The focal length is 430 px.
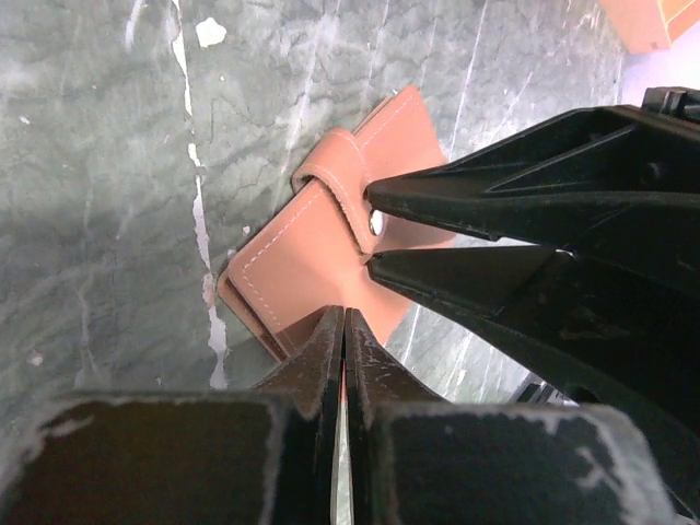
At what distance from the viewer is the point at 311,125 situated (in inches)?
5.62

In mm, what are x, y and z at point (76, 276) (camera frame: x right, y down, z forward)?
(-62, 2, 96)

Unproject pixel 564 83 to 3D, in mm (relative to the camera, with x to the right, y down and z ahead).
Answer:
(176, -148, 346)

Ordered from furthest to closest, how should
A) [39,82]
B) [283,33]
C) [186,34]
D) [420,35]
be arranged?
1. [420,35]
2. [283,33]
3. [186,34]
4. [39,82]

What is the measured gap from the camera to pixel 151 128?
0.339 feet

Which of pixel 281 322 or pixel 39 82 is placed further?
pixel 281 322

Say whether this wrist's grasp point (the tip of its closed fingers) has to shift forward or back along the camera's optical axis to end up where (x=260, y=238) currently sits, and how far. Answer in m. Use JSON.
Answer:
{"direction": "back", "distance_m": 0.026}

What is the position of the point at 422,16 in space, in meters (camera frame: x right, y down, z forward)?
(0.031, -0.105, 0.180)

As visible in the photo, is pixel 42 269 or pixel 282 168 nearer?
pixel 42 269

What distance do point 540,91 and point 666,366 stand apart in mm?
254

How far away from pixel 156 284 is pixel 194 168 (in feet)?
0.105

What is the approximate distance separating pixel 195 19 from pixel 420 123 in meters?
0.094

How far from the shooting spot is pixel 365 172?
14.6 centimetres

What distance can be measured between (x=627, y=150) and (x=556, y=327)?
0.177 feet

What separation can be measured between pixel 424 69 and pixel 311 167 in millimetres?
92

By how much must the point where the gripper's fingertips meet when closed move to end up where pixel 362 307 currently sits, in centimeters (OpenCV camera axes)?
(0.4, -0.3, 1.1)

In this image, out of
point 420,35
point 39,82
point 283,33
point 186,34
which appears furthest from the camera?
point 420,35

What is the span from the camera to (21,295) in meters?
0.089

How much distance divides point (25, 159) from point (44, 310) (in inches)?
1.26

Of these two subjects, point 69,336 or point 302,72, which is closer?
point 69,336

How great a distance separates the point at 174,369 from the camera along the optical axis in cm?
11.9

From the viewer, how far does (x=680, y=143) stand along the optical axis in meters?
0.105

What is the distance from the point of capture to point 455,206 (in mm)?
121

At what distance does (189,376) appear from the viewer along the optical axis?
124 mm

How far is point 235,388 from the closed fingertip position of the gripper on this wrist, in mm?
45

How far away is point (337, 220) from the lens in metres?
0.141

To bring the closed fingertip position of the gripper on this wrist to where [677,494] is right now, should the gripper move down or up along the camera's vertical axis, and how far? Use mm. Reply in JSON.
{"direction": "down", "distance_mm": 37}
